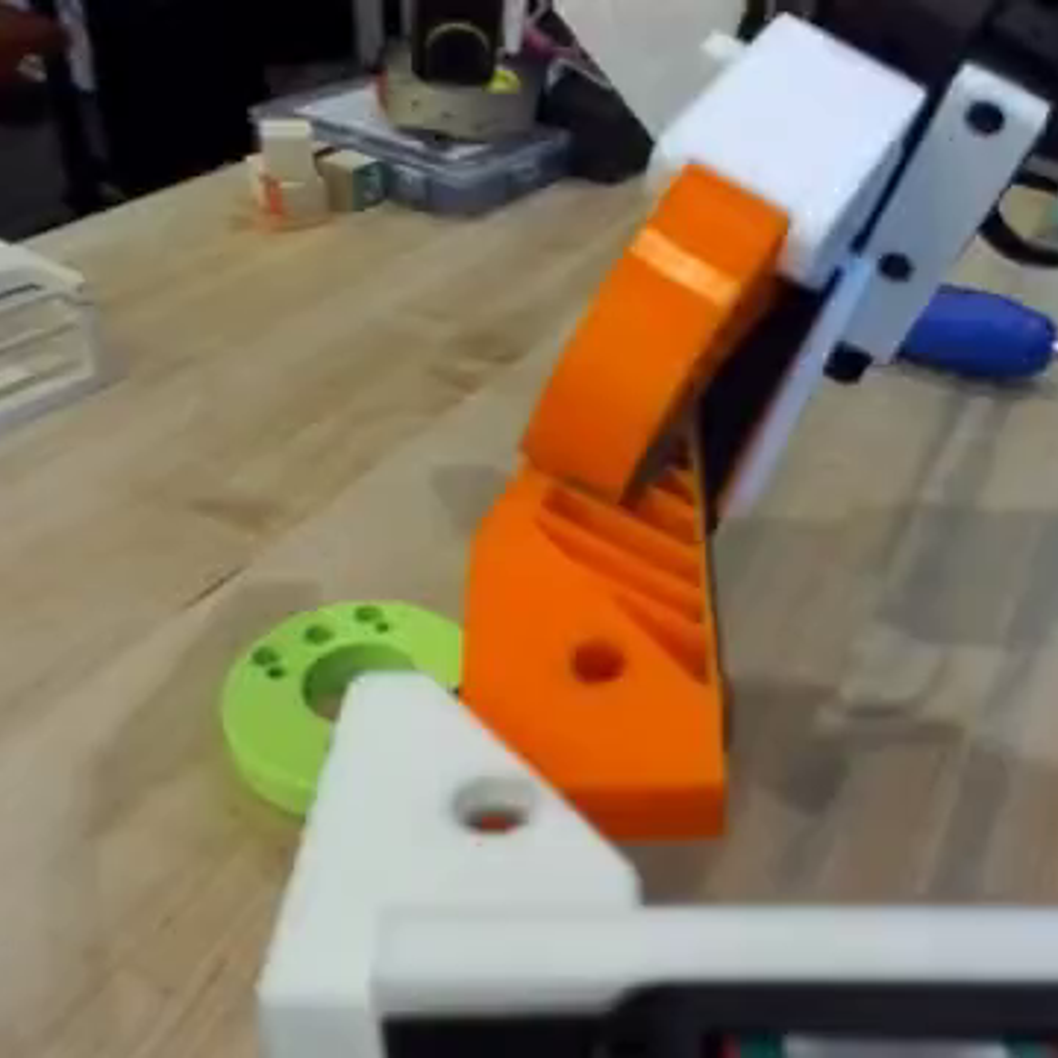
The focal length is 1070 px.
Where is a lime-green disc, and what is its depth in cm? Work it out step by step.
Pixel: (342, 642)
Edge pixels: (237, 762), (423, 608)
Apparent size = √((423 - 237)² + (762 - 608)²) = 241 px
Physical size ≈ 8.4 cm
Depth = focal length × physical size / apparent size = 1070 × 8.4 / 241 = 37.3 cm
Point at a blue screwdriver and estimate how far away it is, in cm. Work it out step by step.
Pixel: (983, 336)
Edge pixels: (993, 380), (1013, 300)
Apparent size = √((1013 - 993)² + (380 - 300)²) = 82 px
Physical size ≈ 4.4 cm
Depth = focal length × physical size / apparent size = 1070 × 4.4 / 82 = 57.4 cm
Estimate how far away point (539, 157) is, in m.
0.762
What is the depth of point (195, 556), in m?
0.428
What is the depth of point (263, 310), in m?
0.598
